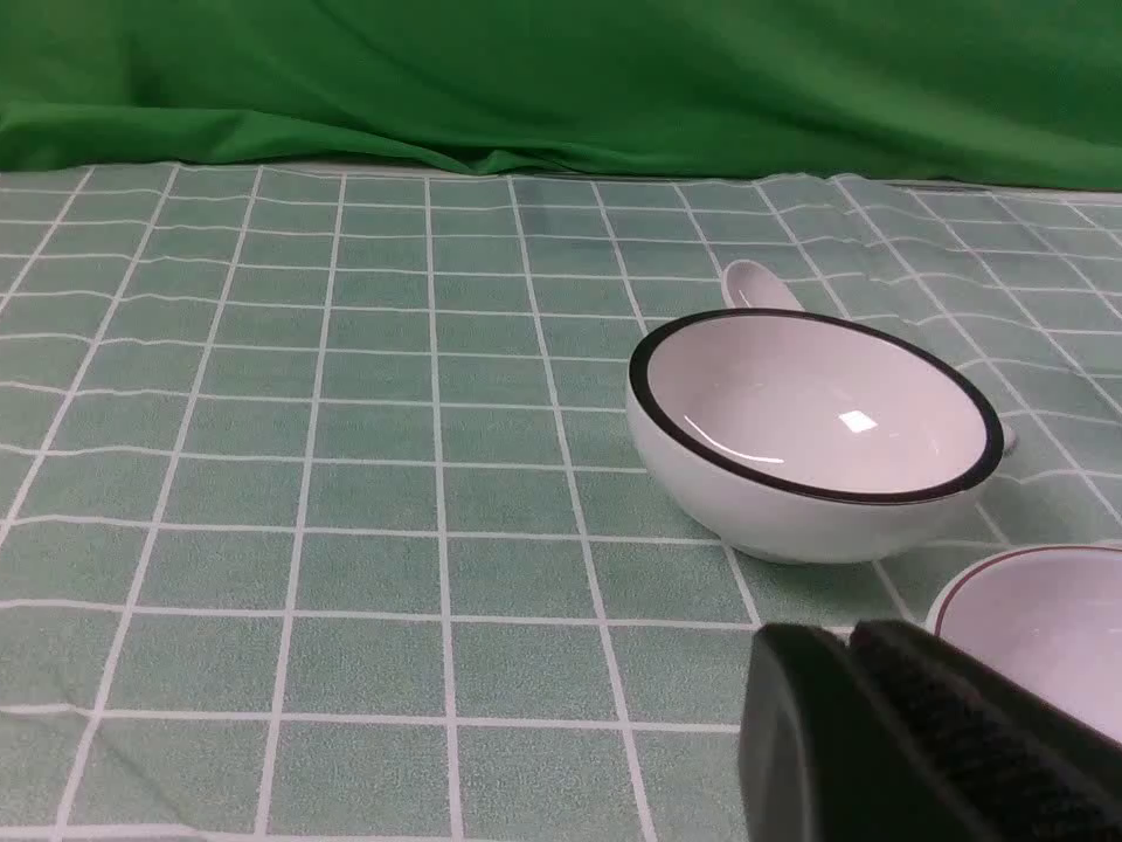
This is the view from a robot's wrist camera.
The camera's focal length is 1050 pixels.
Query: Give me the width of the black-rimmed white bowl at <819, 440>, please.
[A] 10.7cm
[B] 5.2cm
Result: A
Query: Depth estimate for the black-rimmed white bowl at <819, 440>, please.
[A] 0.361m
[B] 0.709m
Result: A
